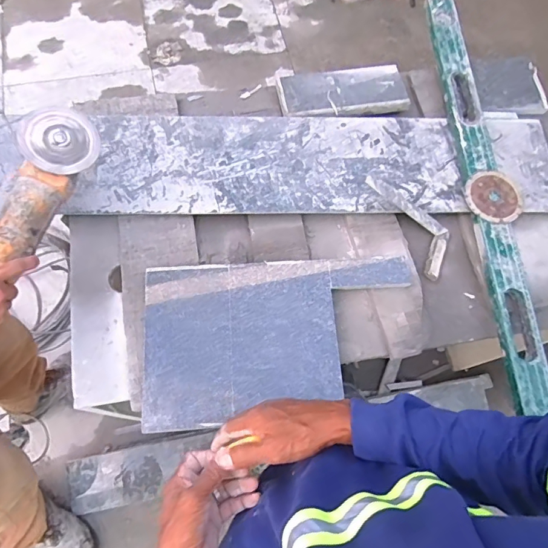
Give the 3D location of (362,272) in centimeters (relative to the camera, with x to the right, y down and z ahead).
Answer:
(14.9, -0.3, 72.9)

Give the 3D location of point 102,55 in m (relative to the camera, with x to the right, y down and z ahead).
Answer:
(-0.723, -0.919, 1.833)

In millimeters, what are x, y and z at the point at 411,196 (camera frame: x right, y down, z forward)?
(249, -140, 786)

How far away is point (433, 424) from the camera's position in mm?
447

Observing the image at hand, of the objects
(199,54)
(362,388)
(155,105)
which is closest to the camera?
(155,105)

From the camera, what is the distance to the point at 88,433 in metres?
1.303

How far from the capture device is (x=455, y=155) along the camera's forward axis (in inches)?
32.14

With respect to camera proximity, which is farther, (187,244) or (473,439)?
(187,244)

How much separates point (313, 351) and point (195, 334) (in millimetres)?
186

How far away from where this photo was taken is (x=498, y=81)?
91.8 centimetres

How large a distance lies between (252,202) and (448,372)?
3.208ft

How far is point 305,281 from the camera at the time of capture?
2.366 feet

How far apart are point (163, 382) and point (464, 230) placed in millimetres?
588

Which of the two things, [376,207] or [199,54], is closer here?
[376,207]

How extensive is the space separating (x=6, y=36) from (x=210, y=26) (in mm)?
878

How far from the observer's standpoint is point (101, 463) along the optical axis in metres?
1.275

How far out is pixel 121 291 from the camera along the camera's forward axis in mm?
727

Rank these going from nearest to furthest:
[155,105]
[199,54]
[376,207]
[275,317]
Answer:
[275,317], [376,207], [155,105], [199,54]

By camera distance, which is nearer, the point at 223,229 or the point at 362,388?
the point at 223,229

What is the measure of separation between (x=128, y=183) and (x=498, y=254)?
65.1 cm

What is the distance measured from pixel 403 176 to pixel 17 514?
1.105 metres

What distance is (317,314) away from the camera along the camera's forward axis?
702 mm

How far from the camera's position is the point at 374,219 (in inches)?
30.96
